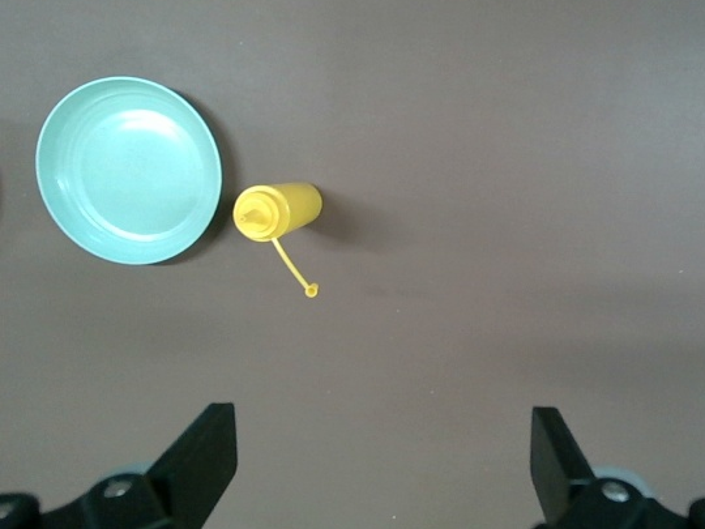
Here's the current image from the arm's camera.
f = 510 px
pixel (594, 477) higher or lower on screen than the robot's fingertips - lower
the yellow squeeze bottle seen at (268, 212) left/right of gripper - left
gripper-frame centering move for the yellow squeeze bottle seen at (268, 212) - 4.4 in left, 1.9 in up
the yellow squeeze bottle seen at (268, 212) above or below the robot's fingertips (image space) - above
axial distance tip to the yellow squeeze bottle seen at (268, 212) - 10.2 in
